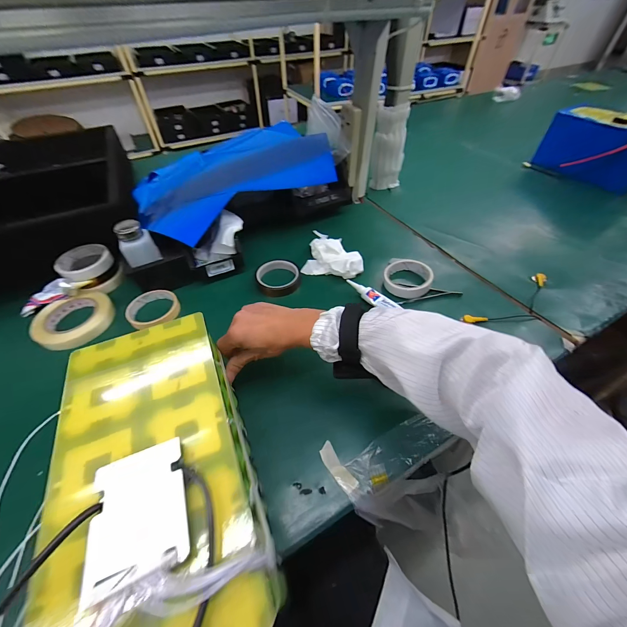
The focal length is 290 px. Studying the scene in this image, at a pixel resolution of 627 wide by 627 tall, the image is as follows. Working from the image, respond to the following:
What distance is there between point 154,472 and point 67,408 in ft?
0.392

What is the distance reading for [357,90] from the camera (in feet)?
1.946

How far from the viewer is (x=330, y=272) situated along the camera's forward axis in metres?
0.577

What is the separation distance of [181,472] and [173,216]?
513 millimetres

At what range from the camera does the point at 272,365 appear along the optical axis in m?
0.462

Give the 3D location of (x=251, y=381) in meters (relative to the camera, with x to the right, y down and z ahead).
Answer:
(-0.099, 0.109, 0.456)

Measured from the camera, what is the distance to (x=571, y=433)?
20.2cm

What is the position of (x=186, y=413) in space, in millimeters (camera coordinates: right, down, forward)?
(-115, 91, 258)

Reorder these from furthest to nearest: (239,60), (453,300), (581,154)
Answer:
(239,60) > (581,154) > (453,300)

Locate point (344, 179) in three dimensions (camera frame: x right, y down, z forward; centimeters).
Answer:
(7.5, -32.7, 69.7)

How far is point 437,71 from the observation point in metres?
1.722

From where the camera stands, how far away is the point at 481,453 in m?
0.230

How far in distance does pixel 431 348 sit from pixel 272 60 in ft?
9.190

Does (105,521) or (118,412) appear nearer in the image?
(105,521)

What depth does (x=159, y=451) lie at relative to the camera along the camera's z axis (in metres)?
0.227

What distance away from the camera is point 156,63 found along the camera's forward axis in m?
2.056

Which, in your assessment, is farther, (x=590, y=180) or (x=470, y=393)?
(x=590, y=180)

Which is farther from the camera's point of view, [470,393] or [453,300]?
[453,300]

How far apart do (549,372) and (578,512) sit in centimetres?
11.1

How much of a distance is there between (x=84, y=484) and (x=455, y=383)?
32.0 cm

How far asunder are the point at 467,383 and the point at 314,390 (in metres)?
0.239

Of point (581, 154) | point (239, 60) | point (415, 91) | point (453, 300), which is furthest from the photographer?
point (239, 60)

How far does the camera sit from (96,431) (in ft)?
0.817
